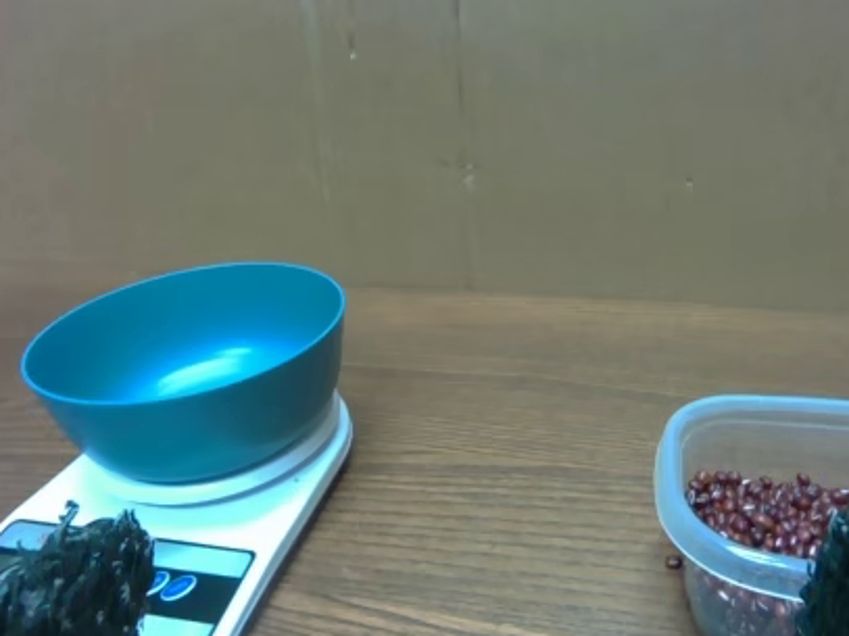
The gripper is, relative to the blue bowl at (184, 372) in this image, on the right.
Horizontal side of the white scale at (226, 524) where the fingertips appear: right
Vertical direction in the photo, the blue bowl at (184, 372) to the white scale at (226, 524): down.
